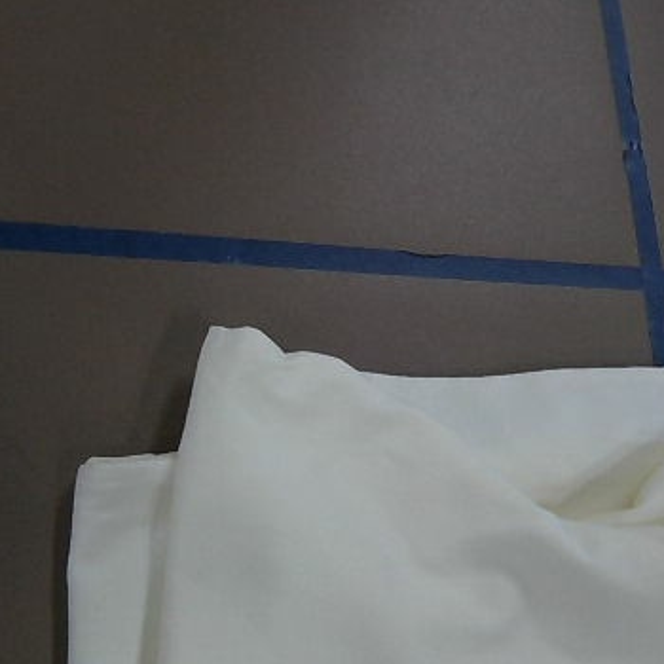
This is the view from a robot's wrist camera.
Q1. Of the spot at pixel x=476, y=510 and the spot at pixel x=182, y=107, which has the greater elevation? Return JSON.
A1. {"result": "spot at pixel x=476, y=510"}

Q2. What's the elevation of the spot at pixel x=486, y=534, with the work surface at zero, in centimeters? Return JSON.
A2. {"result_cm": 2.0}

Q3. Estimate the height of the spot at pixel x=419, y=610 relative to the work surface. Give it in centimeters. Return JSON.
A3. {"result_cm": 1.6}

